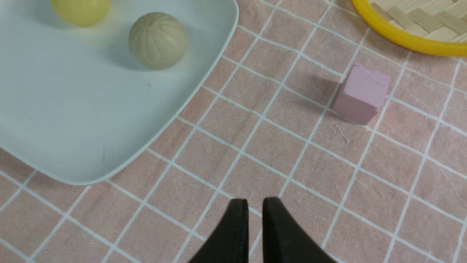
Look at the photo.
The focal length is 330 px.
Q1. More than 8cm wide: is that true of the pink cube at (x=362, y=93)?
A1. No

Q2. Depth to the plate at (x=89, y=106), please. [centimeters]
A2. 30.9cm

